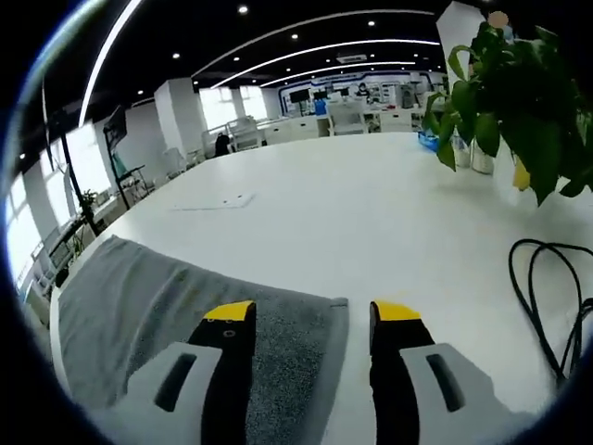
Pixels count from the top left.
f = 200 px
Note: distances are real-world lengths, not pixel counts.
1. Could you work out the distance between the spot at 350,236 and the spot at 378,231? Roughly is fine. Don't use digits.
three centimetres
2. Is the spot at 249,87 nearer the camera than the spot at 314,285, or is it the reverse?
the spot at 314,285
3. Distance of the spot at 350,236 from the lens? Roughly is fine. Don't use digits.
twenty-two centimetres
4. distance camera the spot at 339,76
Roughly is fine. Don't use digits.
five hundred centimetres
5. Which one is farther, camera-wise: the spot at 366,220 or the spot at 261,91?
the spot at 261,91
6. Let me know whether the spot at 378,231 is farther from the camera than 9.9 centimetres. Return a boolean.
true
